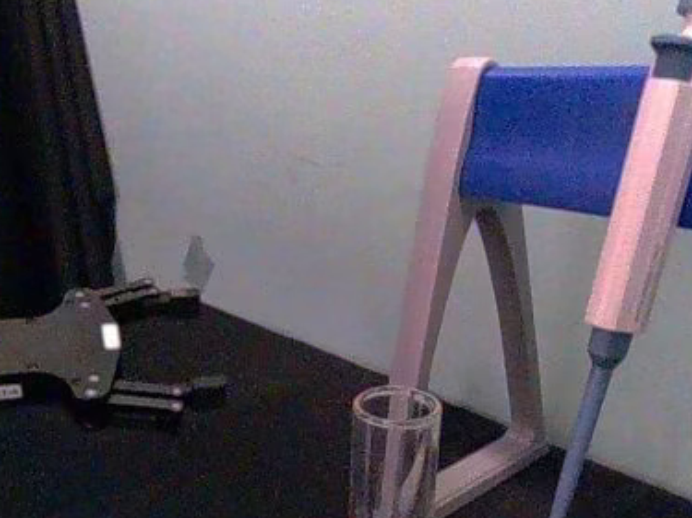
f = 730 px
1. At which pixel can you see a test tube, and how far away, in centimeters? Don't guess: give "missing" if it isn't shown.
(393,509), 13.2 cm
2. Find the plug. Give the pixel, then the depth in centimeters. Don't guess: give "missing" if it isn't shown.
missing
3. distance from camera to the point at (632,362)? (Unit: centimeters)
Roughly 47.6 cm
